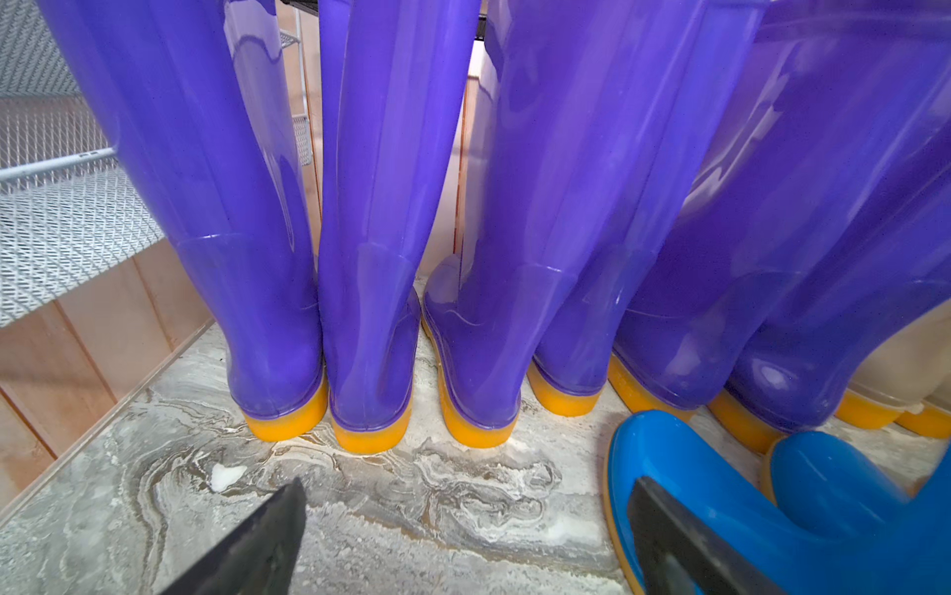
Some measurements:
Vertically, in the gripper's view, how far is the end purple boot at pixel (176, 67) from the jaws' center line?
10.5 cm up.
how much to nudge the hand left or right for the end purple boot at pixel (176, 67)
10.1 cm left.
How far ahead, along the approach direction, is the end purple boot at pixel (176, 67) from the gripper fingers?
7.6 cm.
